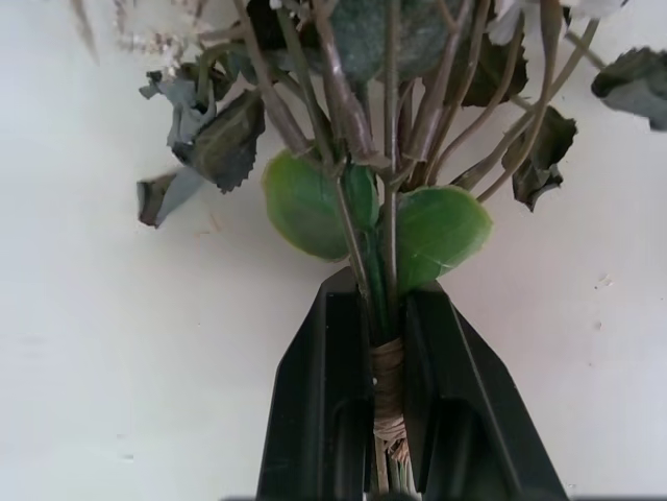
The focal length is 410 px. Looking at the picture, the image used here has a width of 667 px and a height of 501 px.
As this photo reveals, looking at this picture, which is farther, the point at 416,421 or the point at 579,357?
the point at 579,357

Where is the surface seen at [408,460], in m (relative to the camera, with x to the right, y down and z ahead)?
(0.015, 0.043, 0.084)

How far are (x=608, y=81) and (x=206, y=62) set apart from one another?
0.282 ft

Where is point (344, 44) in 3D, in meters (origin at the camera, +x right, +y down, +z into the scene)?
(0.002, -0.034, 0.066)

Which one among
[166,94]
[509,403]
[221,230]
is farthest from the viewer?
[221,230]

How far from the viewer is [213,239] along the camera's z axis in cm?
10.8

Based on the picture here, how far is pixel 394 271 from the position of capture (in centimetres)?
7.8

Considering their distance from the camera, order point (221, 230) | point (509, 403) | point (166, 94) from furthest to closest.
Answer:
1. point (221, 230)
2. point (166, 94)
3. point (509, 403)

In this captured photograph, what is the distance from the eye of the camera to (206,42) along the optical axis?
8.0 centimetres

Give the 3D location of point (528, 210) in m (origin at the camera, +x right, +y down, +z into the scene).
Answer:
(0.051, -0.011, 0.106)

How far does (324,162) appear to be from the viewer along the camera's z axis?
0.077 m

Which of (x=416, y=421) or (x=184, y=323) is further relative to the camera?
(x=184, y=323)

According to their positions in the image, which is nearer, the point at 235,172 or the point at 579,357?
the point at 235,172

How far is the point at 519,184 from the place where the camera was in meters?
0.097

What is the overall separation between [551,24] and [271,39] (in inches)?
2.15

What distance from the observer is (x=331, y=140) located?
76 mm

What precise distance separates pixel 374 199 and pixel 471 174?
3.2cm

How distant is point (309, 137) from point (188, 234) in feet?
0.134

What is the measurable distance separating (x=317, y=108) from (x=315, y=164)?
0.010 metres

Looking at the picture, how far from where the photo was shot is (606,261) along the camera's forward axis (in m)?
0.114

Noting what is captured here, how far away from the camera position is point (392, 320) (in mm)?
81

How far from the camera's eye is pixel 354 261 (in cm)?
8.0

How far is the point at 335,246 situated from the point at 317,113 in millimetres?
26
